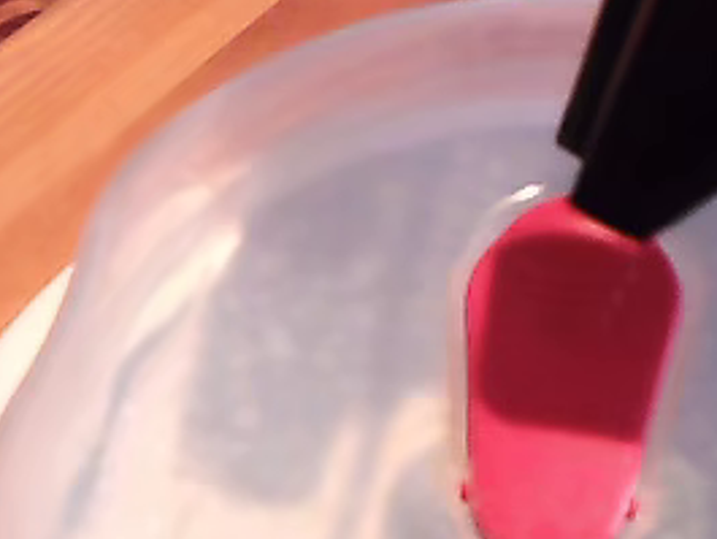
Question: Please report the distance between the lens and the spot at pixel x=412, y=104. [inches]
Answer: 9.7 in.

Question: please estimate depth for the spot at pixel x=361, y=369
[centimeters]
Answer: 22.6 cm.

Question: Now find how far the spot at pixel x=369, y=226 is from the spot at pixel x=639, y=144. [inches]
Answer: 4.3 in.

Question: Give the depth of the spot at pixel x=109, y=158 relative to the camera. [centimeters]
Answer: 29.0 cm.

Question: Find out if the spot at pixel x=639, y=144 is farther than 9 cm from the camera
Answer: Yes.

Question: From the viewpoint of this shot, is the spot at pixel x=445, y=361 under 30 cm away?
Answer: Yes.

